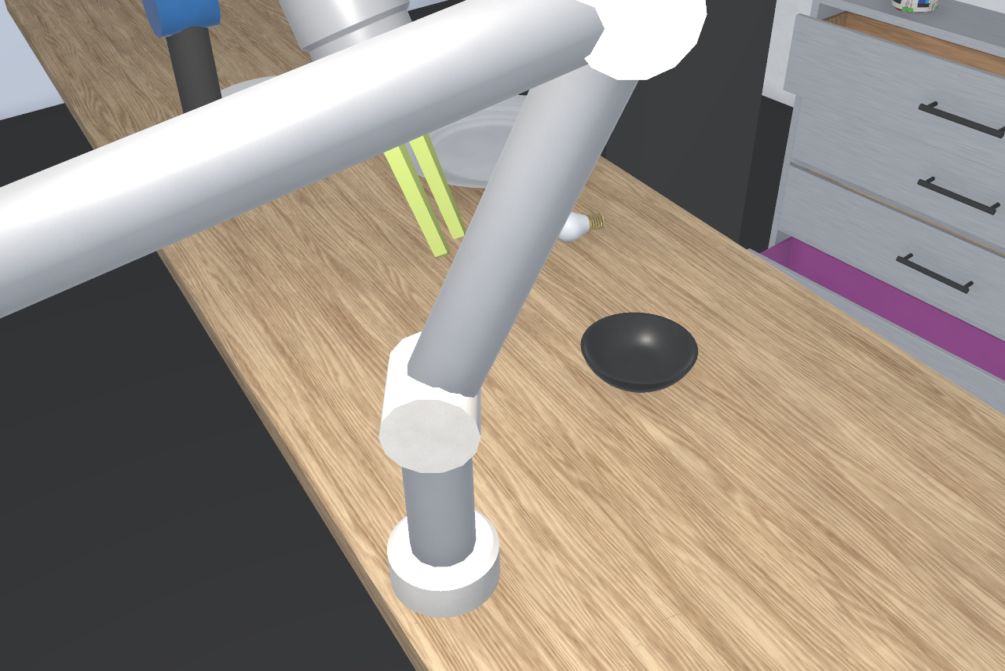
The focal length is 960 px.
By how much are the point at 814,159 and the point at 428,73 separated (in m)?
1.742

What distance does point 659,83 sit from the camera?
2.053 meters

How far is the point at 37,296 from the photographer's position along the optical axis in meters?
0.351

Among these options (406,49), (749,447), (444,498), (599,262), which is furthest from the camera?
(599,262)

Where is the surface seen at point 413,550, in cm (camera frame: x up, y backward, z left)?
(-13.8, -61.7, 5.7)

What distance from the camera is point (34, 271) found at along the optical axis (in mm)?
341

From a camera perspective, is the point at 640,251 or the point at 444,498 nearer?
the point at 444,498

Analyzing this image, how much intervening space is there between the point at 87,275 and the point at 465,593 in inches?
13.37

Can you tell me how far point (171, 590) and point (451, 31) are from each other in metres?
1.632

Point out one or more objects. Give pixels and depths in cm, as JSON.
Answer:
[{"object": "bowl", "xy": [638, 351], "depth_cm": 83.4}]

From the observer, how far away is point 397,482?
0.719 m

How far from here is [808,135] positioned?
76.73 inches

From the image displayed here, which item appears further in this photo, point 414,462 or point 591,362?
point 591,362

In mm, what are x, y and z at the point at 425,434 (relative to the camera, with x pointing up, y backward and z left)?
(-54, -529, 42)

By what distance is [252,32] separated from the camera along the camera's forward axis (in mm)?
1486

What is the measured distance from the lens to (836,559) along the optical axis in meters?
0.656

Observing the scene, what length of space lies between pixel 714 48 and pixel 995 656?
170.9cm

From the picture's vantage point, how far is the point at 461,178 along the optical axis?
1.083 metres
